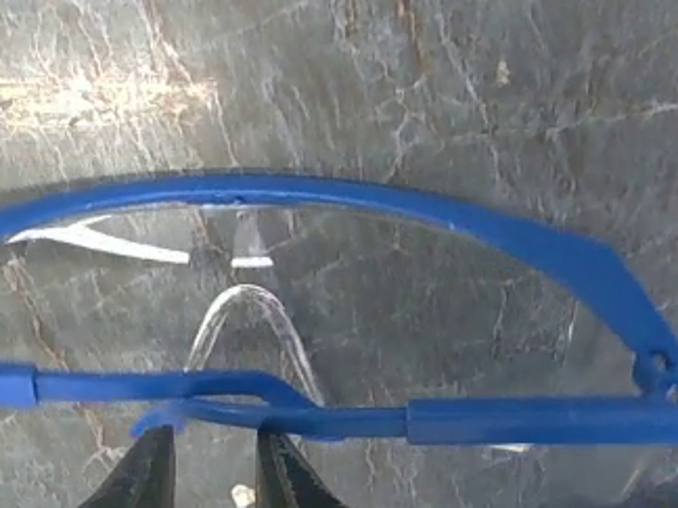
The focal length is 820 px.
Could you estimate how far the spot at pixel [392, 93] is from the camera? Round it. 16 centimeters.
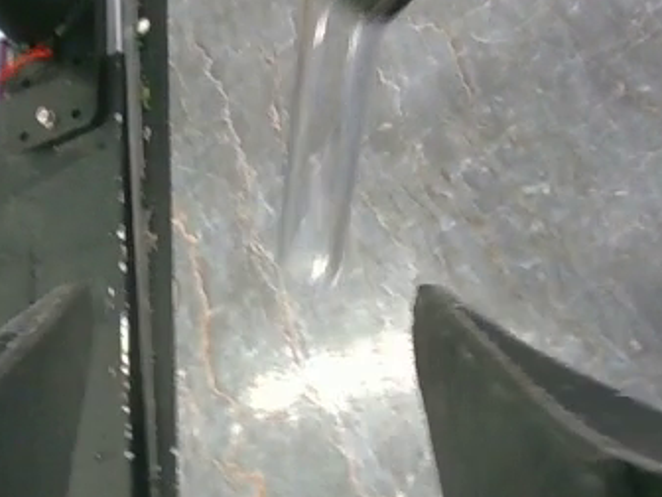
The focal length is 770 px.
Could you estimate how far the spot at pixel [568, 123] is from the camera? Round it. 33 centimeters.
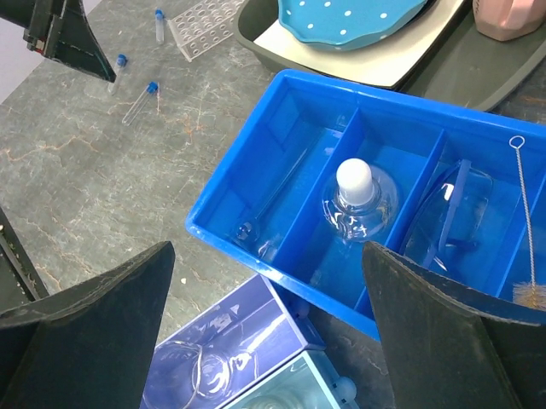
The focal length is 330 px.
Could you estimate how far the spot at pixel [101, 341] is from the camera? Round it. 9 centimeters.
